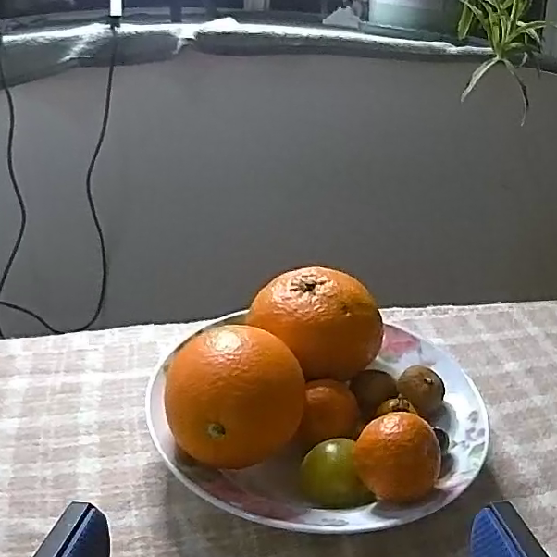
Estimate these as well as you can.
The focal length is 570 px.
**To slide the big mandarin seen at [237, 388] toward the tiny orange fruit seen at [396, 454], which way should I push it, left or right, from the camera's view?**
Right.

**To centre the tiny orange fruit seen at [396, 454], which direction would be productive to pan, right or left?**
Right.

